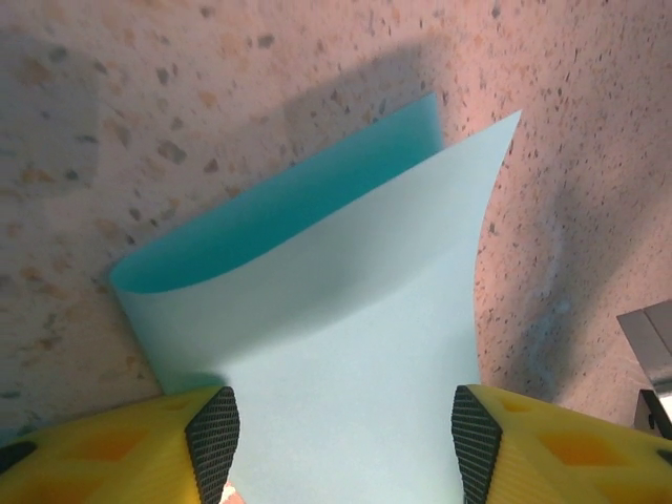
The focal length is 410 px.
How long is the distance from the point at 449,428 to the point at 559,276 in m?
0.089

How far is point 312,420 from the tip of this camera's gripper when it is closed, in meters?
0.025

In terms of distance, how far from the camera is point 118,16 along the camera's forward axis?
63mm

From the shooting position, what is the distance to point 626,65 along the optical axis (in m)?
0.182

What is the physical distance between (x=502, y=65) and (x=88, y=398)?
0.139 metres

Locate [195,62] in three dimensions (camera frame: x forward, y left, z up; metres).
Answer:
(0.072, 0.025, 0.033)

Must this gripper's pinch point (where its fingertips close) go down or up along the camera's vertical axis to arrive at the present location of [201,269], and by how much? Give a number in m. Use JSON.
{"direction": "up", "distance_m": 0.031}

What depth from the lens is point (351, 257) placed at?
0.106 m

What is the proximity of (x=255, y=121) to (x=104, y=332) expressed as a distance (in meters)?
0.049

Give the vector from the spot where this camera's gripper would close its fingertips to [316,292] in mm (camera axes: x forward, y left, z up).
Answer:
(9, 6, 24)

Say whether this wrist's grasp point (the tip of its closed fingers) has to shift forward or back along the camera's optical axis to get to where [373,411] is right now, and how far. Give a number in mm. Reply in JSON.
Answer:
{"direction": "forward", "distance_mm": 36}

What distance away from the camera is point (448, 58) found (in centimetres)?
11.1

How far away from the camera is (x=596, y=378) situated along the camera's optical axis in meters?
0.273

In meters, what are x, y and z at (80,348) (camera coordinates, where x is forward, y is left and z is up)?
(0.072, 0.045, -0.017)

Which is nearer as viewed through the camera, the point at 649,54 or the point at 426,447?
the point at 426,447

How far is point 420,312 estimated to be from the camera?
131 millimetres

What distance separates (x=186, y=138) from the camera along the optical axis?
0.074m

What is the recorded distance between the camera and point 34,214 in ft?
0.207

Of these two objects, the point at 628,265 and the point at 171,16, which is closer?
the point at 171,16

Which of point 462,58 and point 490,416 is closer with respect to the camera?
point 490,416

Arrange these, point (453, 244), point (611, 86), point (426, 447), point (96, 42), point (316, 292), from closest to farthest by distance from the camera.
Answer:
point (96, 42)
point (316, 292)
point (453, 244)
point (426, 447)
point (611, 86)

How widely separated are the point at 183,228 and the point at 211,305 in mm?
18

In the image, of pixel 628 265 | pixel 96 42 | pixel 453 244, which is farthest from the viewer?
pixel 628 265

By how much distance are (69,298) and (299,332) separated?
5.0 cm

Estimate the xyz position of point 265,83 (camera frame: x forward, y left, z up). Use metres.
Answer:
(0.081, 0.014, 0.033)

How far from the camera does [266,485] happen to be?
0.108 m
